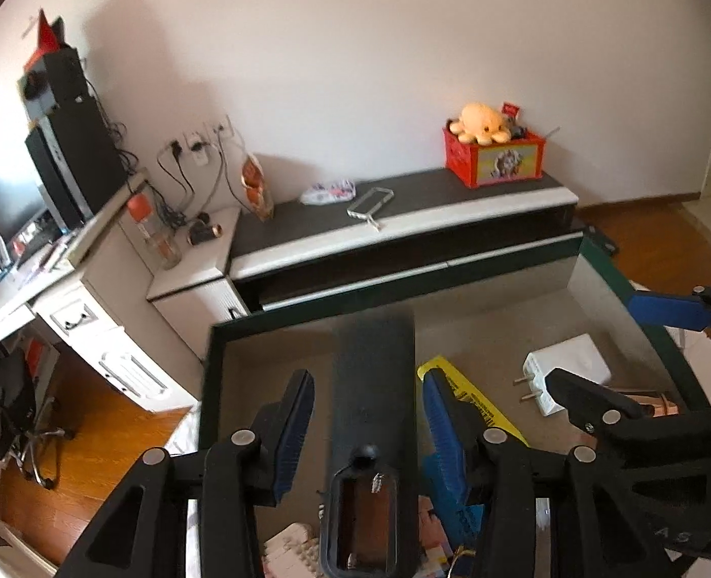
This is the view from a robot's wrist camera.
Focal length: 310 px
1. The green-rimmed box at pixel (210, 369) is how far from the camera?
6.6 in
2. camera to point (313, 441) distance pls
6.9 in
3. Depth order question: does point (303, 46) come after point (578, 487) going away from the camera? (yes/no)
yes
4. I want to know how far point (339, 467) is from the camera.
3.9 in
